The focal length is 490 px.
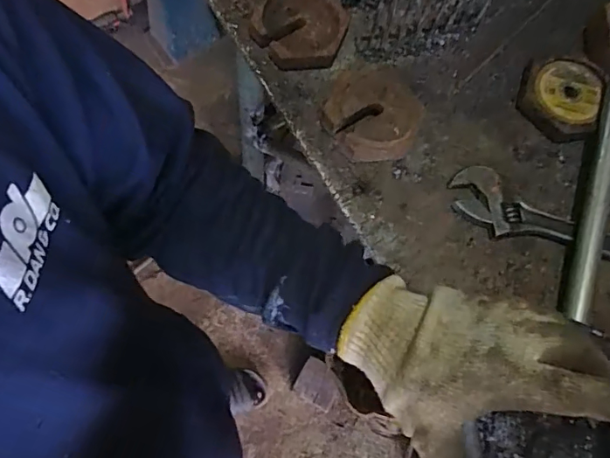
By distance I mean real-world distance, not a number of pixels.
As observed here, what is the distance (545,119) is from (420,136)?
0.139 metres

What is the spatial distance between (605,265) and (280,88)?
37.7cm

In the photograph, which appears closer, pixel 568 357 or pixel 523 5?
pixel 568 357

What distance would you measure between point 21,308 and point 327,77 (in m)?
0.422

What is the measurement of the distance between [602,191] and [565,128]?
0.081 m

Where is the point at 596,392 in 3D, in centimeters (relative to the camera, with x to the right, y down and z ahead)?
(15.7, 8.8, 27.0)

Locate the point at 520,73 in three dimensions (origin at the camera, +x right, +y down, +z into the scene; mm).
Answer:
(246, -178, 556)

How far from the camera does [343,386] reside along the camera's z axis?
45.60 inches

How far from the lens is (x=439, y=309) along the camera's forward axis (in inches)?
12.47

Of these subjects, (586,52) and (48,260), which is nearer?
(48,260)

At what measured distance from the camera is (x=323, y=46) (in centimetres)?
52.3

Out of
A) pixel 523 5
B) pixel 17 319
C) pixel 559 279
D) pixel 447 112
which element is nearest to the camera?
pixel 17 319

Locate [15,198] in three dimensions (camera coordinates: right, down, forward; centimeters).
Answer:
(-12.1, -1.3, 20.3)

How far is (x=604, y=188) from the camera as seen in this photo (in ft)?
1.607

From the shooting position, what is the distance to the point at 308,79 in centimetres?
52.5

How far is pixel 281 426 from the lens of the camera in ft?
4.080

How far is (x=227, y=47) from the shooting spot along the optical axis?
61.95 inches

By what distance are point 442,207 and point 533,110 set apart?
15.8 centimetres

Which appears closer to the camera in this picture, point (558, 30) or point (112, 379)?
point (112, 379)

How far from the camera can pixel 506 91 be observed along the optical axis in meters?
0.554

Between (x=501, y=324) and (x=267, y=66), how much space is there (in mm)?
364

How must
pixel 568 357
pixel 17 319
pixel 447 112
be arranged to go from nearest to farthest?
pixel 17 319, pixel 568 357, pixel 447 112

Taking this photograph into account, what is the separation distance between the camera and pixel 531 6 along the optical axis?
59.5 centimetres
